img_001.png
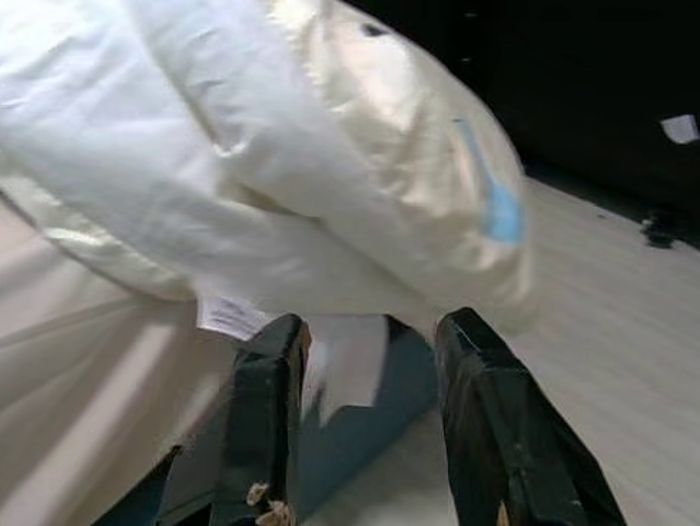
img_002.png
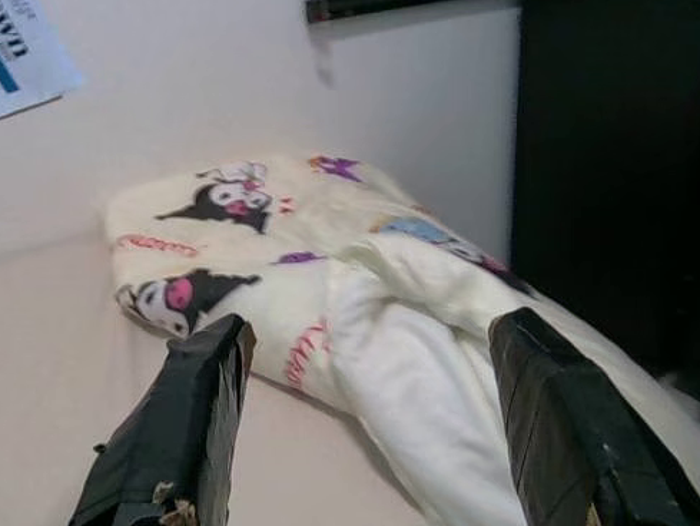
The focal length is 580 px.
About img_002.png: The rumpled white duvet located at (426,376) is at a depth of 20.0 in.
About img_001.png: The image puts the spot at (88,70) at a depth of 10.2 in.
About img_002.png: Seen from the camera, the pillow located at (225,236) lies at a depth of 36.5 in.
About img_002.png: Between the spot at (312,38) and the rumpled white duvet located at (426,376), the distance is 31.3 in.
